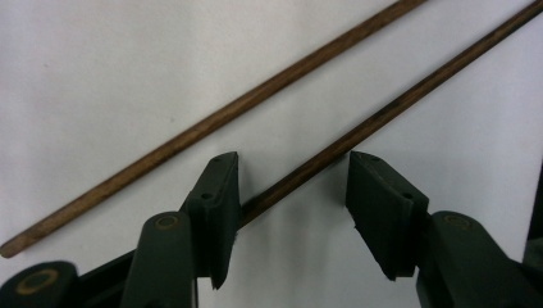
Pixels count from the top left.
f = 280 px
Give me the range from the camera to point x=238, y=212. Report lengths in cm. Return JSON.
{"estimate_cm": 9.3}
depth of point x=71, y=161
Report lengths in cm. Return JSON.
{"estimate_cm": 10.8}
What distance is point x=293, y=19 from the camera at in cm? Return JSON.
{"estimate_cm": 10.1}
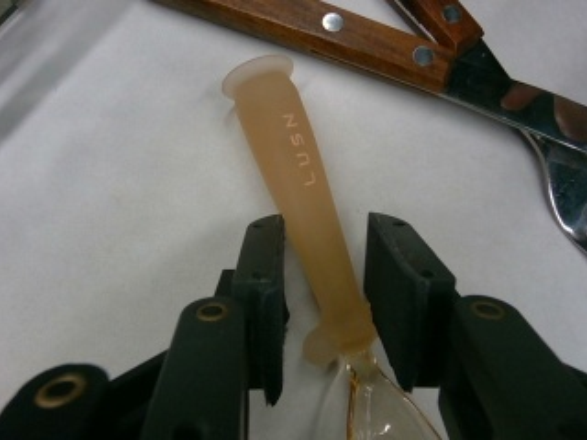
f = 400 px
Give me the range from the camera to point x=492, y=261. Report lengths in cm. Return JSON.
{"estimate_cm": 11.6}
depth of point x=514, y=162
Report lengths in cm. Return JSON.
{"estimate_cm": 12.2}
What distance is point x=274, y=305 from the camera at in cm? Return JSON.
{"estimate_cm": 7.0}
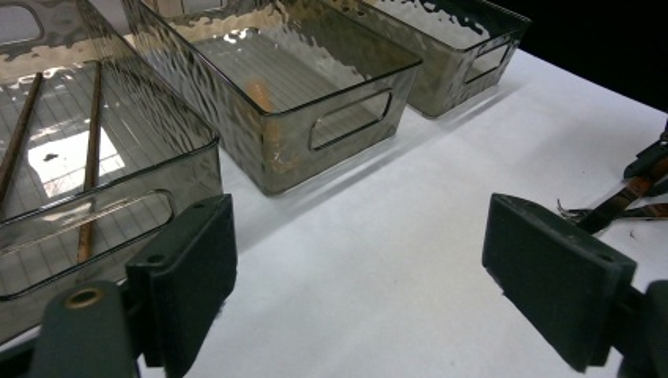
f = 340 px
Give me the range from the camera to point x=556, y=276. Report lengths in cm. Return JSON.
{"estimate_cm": 7.3}
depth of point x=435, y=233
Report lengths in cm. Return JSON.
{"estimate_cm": 25.6}
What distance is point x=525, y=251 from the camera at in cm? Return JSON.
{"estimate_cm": 8.1}
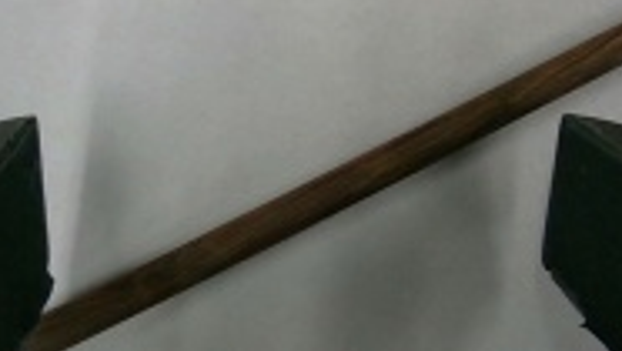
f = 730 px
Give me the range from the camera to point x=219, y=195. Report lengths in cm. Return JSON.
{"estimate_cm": 11.7}
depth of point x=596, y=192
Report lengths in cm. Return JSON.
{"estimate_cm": 8.8}
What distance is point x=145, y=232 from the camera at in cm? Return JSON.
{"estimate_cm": 11.7}
